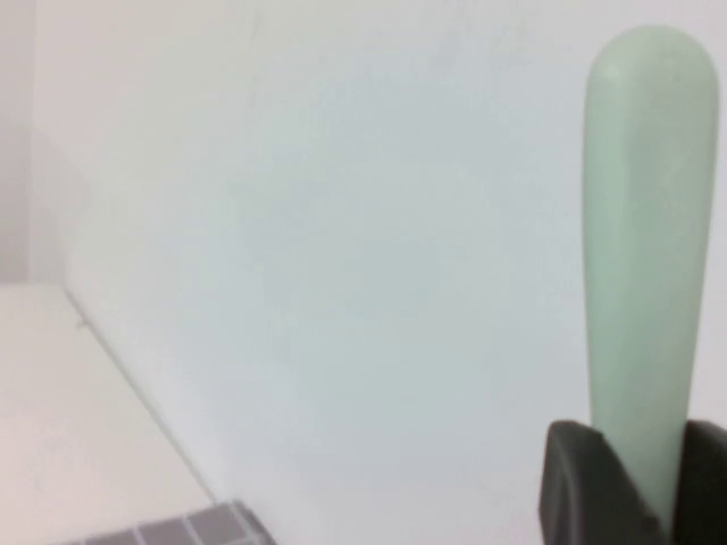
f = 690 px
Q: Which is farther from the spot the photo was taken from, the mint-green spoon at (x=648, y=249) or pixel (x=473, y=97)?
A: Looks like pixel (x=473, y=97).
Q: What depth does the camera see pixel (x=466, y=103) at?
A: 33.7 cm.
Q: At what distance from the camera does pixel (x=51, y=122) appear?
A: Its depth is about 90.5 cm.
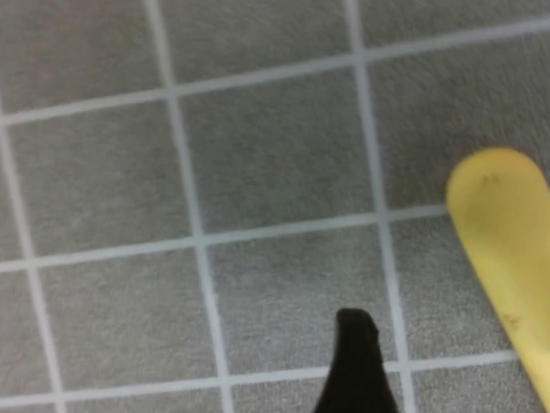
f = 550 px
Q: What depth does the camera see the knife at (x=517, y=260) at?
A: 13.8 cm.
Q: At what distance from the camera does pixel (x=265, y=164) appear?
A: Its depth is about 15.7 cm.
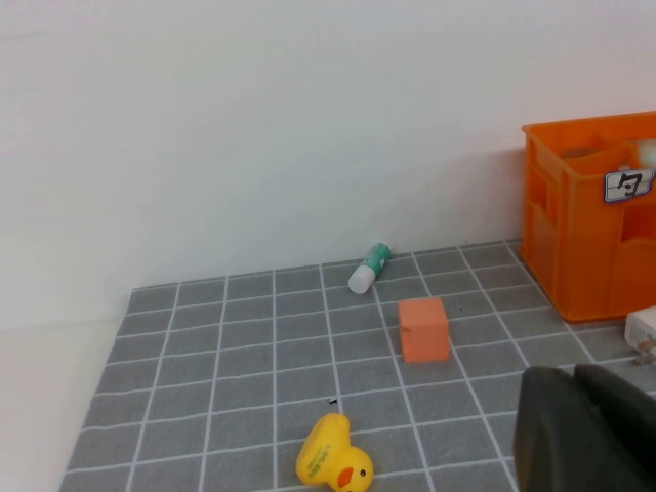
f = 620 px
Q: What depth does the camera see the duck at (x=334, y=457) at?
A: 37.6 cm.
Q: At what distance from the camera does pixel (x=292, y=446) appear?
A: Its depth is about 43.4 cm.
